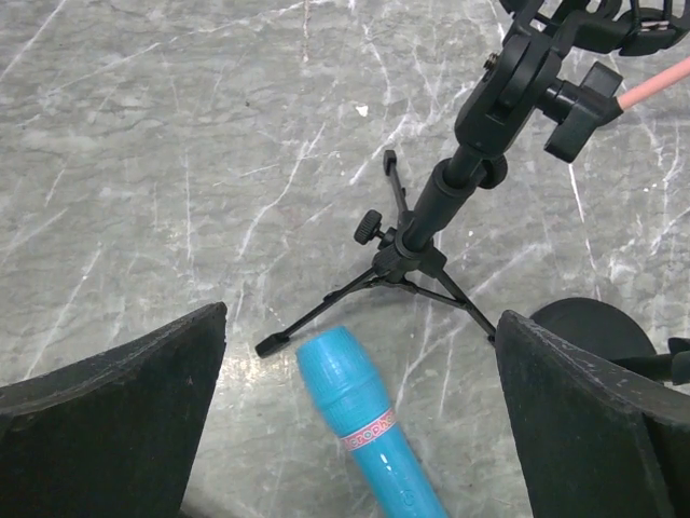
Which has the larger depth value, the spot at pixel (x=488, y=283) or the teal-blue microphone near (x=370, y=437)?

spot at pixel (x=488, y=283)

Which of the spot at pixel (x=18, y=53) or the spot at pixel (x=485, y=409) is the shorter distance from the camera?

spot at pixel (x=485, y=409)

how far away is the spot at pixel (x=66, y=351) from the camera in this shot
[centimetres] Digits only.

31.3

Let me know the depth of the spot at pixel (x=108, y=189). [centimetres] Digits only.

35.0

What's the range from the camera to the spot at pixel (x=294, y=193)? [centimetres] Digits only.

36.1

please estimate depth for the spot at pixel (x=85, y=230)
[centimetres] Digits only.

33.9

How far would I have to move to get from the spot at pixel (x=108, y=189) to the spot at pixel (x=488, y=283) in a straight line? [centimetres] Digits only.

29.1

